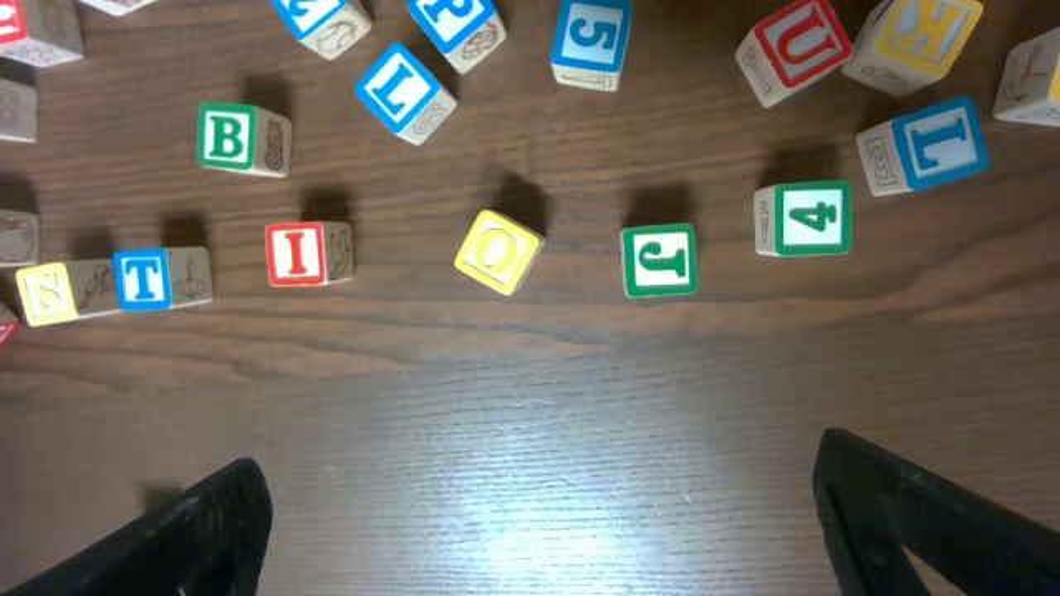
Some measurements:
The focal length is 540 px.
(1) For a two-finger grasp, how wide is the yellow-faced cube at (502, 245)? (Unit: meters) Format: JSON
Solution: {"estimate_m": 0.032}
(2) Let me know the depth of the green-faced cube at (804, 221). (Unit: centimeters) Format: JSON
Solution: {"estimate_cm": 22.1}
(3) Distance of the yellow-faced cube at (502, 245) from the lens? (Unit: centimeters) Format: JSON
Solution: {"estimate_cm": 23.9}
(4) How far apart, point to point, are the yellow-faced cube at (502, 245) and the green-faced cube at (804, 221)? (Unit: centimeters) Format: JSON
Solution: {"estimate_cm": 12.7}
